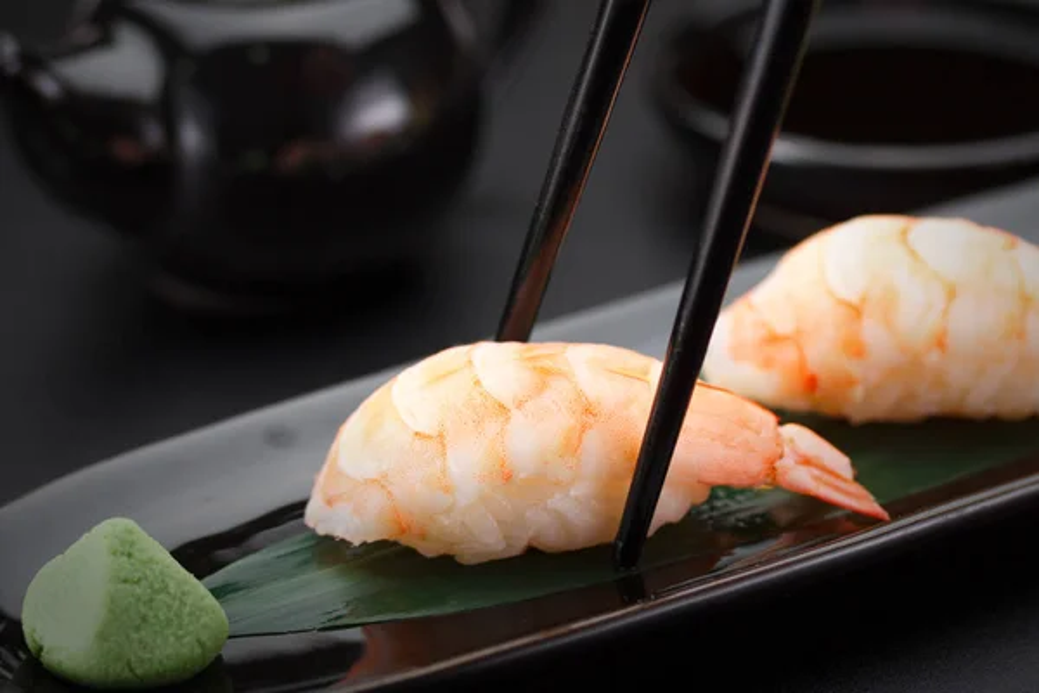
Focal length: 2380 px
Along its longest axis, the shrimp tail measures 2 centimeters.
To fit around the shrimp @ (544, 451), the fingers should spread 3 centimeters.
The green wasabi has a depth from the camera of 29 centimeters.
